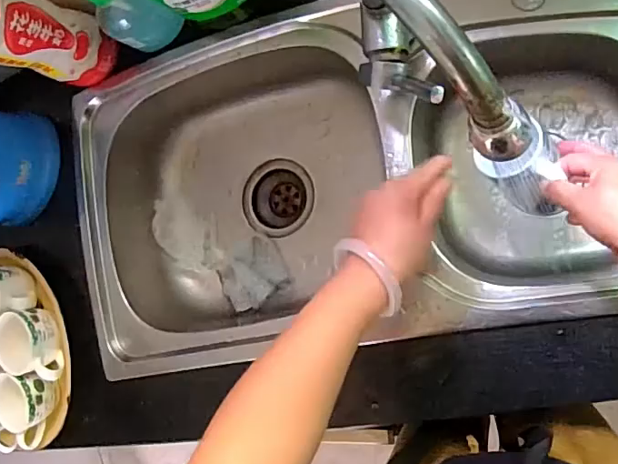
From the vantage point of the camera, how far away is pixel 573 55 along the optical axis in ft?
1.998

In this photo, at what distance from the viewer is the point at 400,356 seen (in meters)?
0.555

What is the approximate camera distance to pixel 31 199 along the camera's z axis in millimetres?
718

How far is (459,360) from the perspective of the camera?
1.757ft

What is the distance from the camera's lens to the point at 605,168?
393 mm

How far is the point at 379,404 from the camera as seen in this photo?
1.856ft

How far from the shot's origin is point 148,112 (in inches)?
30.74

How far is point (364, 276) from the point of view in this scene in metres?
0.419
